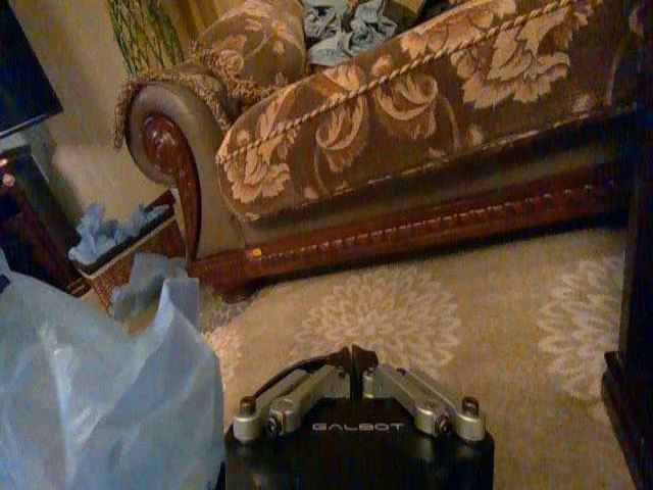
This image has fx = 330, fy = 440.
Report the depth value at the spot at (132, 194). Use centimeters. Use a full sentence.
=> Relative to the camera, the spot at (132, 194) sits at a depth of 222.2 centimeters.
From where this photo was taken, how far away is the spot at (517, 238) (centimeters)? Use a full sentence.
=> The range from the camera to the spot at (517, 238) is 91.5 centimeters.
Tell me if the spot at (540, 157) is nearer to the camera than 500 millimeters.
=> nope
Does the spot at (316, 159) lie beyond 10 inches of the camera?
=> yep
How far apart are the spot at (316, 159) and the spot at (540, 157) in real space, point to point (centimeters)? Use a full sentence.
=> The direct distance between the spot at (316, 159) and the spot at (540, 157) works out to 51.8 centimeters.
